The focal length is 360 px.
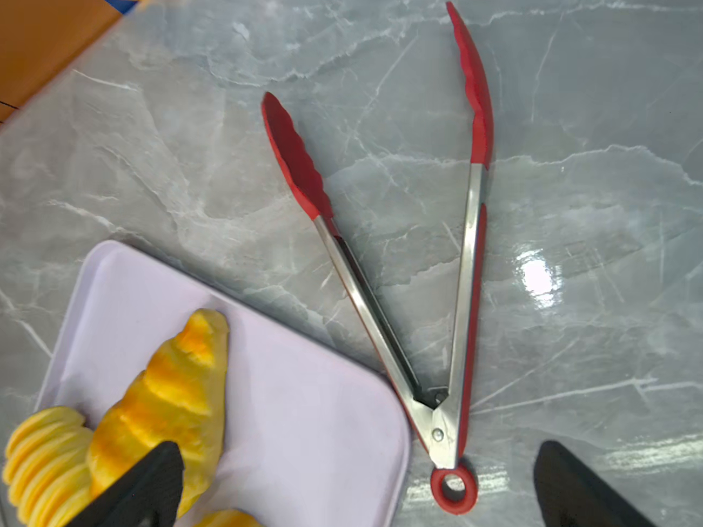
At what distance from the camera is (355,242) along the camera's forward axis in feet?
0.762

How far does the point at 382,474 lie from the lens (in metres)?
0.206

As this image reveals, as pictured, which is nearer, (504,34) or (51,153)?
(504,34)

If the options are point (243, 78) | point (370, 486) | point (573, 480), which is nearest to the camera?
point (573, 480)

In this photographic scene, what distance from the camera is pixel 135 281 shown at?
309mm

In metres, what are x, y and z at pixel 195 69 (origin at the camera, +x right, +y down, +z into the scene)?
(-0.138, -0.161, 0.321)

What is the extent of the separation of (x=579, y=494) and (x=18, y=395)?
0.473m

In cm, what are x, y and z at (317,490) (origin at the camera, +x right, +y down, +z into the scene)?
(-2.0, 12.6, 22.0)

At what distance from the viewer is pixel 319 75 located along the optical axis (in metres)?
0.260

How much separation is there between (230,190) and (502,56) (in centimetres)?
20.5

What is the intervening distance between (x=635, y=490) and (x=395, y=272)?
146 mm

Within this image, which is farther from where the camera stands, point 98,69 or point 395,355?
point 98,69

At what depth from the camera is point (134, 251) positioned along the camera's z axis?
0.309 meters

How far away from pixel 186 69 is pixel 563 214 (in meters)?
0.324

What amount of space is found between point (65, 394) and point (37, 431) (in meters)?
0.050

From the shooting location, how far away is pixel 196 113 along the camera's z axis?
31.1cm

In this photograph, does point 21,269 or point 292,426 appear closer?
point 292,426

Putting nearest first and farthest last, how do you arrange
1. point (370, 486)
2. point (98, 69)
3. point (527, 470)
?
point (527, 470), point (370, 486), point (98, 69)

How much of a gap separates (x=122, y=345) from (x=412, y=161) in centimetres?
27.1

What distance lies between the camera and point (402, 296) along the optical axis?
21.6 cm

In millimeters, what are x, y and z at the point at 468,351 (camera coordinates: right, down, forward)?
(59, 41, 184)

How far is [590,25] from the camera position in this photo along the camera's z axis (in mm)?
190

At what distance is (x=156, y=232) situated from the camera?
1.018ft
